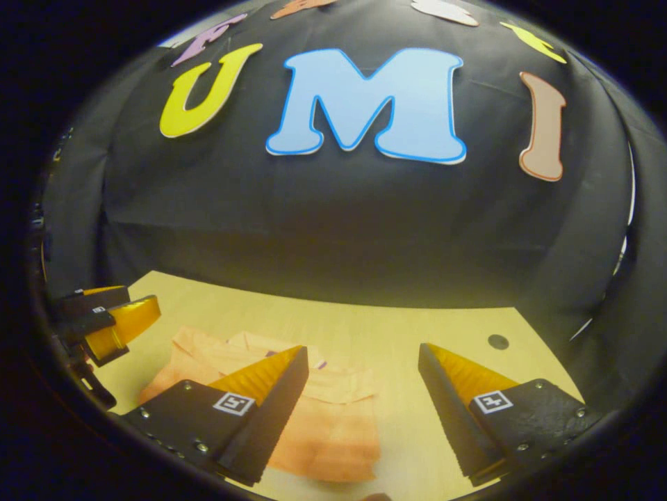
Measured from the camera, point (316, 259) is 449 mm away.
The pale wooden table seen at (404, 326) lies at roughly 422 mm from the camera.
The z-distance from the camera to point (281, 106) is 325 mm.
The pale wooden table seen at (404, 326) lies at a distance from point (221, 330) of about 377 mm.
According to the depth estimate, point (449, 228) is 377 mm from the camera.
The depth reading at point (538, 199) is 306 mm.
